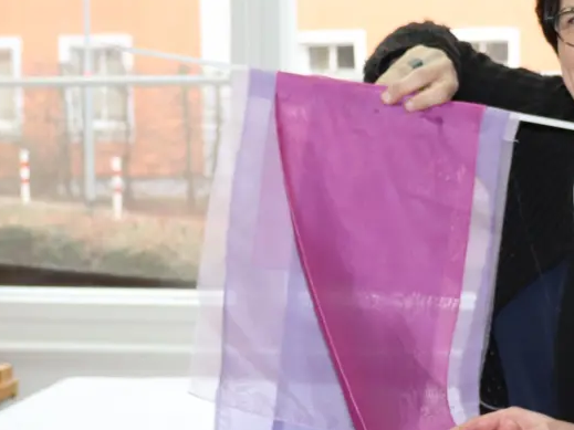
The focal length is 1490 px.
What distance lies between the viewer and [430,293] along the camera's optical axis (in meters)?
1.68

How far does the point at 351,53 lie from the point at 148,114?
526 mm

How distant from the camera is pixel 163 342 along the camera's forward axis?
11.8 feet

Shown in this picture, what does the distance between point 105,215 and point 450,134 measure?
2117 mm

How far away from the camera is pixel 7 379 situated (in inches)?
134

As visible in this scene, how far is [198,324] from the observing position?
162cm

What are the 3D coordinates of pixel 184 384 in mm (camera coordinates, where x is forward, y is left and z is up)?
(3058, 208, -345)

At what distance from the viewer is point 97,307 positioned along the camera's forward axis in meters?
3.66

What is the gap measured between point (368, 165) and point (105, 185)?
2.10 m

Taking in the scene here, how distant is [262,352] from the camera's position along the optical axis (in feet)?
5.39

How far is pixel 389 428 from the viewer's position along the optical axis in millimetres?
1631

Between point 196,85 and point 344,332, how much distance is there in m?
2.04

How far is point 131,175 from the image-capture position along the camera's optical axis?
3715mm

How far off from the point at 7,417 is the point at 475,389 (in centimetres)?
131

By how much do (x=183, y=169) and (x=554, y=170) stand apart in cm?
198

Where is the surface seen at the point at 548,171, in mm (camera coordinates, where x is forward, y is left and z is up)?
(1785, -315, 52)

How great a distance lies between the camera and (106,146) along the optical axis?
3.72m

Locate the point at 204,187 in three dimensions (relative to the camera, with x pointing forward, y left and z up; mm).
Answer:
(3676, 202, 68)
